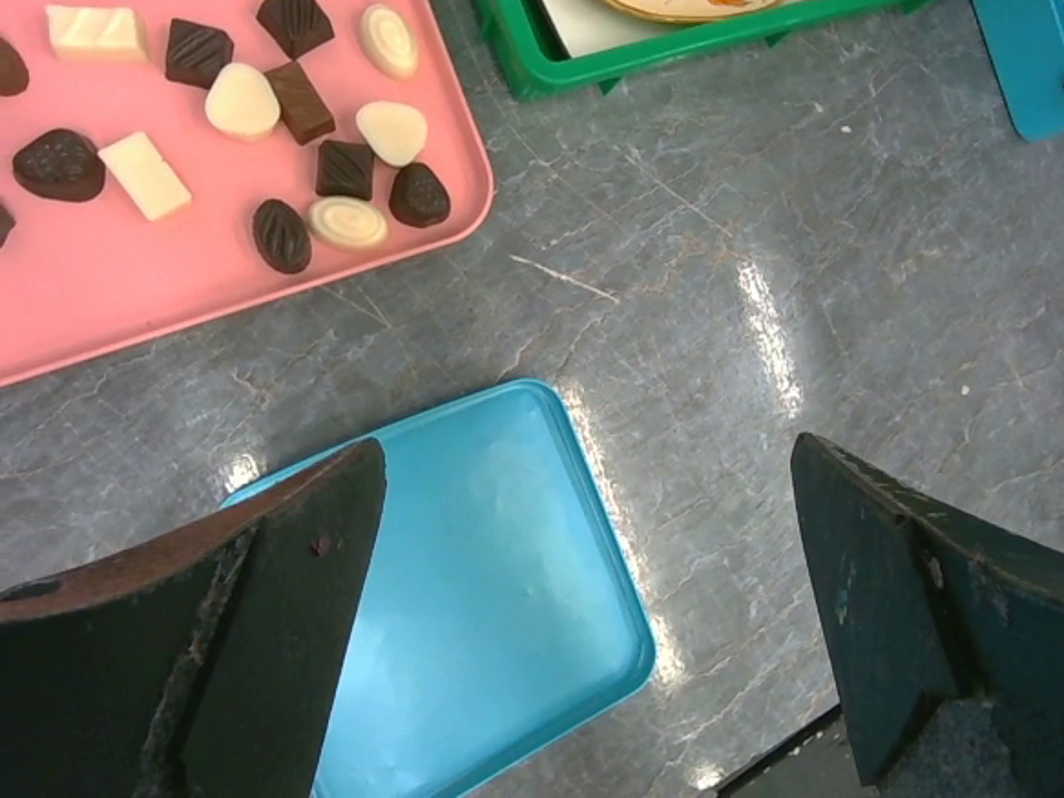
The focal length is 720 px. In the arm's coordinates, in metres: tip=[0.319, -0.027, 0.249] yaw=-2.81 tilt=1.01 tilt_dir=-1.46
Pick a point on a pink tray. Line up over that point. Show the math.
Pink tray: pixel (99, 278)
Going straight down, the gripper lands at: (440, 438)
Gap right in the picture ≈ -0.156 m
Gap up in the picture ≈ 0.073 m
Picture right, in the arm's axes = (cos(yaw), sin(yaw)) = (cos(-2.81), sin(-2.81)) = (-0.946, -0.326)
Picture up, in the arm's axes = (-sin(yaw), cos(yaw)) = (0.326, -0.946)
Move = gap right · picture right + gap up · picture up = -0.156 · (-0.946, -0.326) + 0.073 · (0.326, -0.946) = (0.171, -0.018) m
New position = tip + move = (0.319, -0.027) + (0.171, -0.018) = (0.490, -0.045) m
Length of the move = √(0.171² + (-0.018)²) = 0.172 m
Lined up already (within 0.02 m)? 0.172 ≥ 0.02, so no
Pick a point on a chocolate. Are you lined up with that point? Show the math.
Chocolate: pixel (305, 114)
Going straight down, the gripper lands at: (440, 438)
Gap right in the picture ≈ -0.070 m
Gap up in the picture ≈ 0.156 m
Picture right, in the arm's axes = (cos(yaw), sin(yaw)) = (cos(-2.81), sin(-2.81)) = (-0.946, -0.326)
Picture up, in the arm's axes = (-sin(yaw), cos(yaw)) = (0.326, -0.946)
Move = gap right · picture right + gap up · picture up = -0.070 · (-0.946, -0.326) + 0.156 · (0.326, -0.946) = (0.117, -0.125) m
New position = tip + move = (0.319, -0.027) + (0.117, -0.125) = (0.436, -0.152) m
Length of the move = √(0.117² + (-0.125)²) = 0.171 m
Lined up (within 0.02 m)? 0.171 ≥ 0.02, so no
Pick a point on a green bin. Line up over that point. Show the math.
Green bin: pixel (537, 66)
Going straight down, the gripper lands at: (440, 438)
Gap right in the picture ≈ 0.034 m
Gap up in the picture ≈ 0.176 m
Picture right, in the arm's axes = (cos(yaw), sin(yaw)) = (cos(-2.81), sin(-2.81)) = (-0.946, -0.326)
Picture up, in the arm's axes = (-sin(yaw), cos(yaw)) = (0.326, -0.946)
Move = gap right · picture right + gap up · picture up = 0.034 · (-0.946, -0.326) + 0.176 · (0.326, -0.946) = (0.025, -0.178) m
New position = tip + move = (0.319, -0.027) + (0.025, -0.178) = (0.344, -0.205) m
Length of the move = √(0.025² + (-0.178)²) = 0.180 m
Lined up already (within 0.02 m)? 0.180 ≥ 0.02, so no
